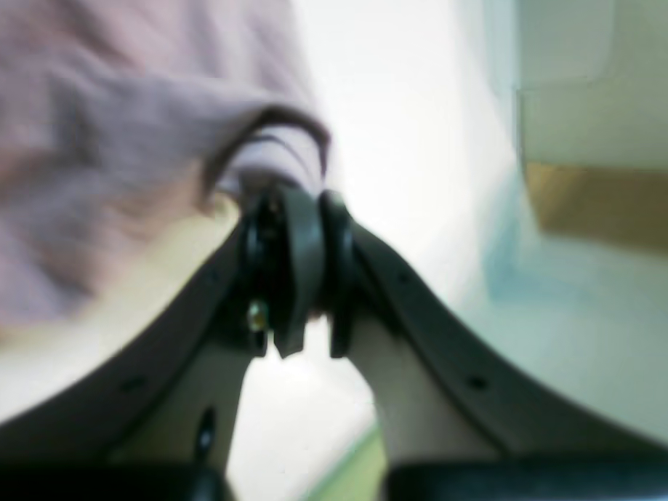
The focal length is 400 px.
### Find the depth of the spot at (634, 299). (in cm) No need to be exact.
50cm from the camera.

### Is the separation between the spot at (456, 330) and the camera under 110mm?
yes

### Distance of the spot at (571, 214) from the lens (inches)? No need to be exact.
That's 26in.

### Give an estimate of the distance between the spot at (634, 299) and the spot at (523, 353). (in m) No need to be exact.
~0.15m

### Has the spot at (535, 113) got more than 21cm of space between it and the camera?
yes

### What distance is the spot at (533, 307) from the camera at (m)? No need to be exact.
I'd say 0.54m.

